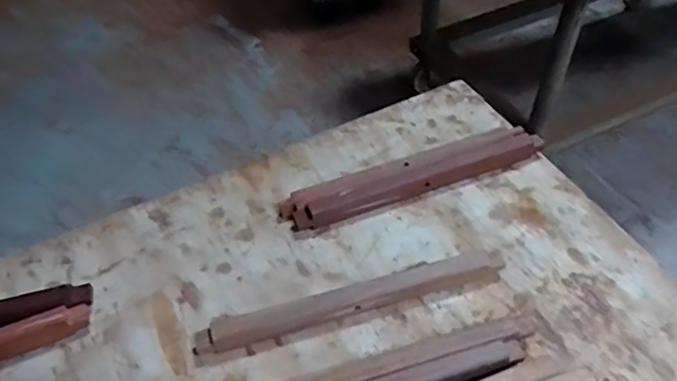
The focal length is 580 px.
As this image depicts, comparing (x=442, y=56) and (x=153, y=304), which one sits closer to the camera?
(x=153, y=304)

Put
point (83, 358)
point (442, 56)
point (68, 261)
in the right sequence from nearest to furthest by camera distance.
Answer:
1. point (83, 358)
2. point (68, 261)
3. point (442, 56)

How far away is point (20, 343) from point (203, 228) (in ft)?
0.71

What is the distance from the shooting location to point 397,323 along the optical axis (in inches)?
22.82

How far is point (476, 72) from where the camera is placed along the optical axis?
85.86 inches

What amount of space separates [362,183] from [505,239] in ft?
0.56

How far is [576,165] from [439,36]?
0.62m

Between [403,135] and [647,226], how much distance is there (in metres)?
1.13

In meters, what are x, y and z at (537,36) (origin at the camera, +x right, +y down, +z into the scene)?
(0.776, -0.598, 2.257)

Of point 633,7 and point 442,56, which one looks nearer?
point 442,56

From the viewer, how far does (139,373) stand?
21.74 inches

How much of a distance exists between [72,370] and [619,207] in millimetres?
1483

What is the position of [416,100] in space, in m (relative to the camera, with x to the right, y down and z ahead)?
(0.108, -0.124, 0.805)

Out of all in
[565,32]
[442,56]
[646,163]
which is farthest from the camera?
[442,56]

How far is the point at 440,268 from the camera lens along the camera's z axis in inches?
23.03

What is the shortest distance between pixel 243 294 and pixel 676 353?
42.5 cm

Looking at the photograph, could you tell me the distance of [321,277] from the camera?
626 millimetres

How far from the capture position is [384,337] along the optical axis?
1.877 ft

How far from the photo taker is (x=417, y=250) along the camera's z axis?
0.64 meters

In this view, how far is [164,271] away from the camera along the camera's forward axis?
0.63 meters

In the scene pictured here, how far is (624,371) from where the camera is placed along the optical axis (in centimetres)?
53.5

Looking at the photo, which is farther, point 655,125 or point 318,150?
point 655,125

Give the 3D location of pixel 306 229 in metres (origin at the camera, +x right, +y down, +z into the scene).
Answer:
(-0.036, 0.044, 0.660)
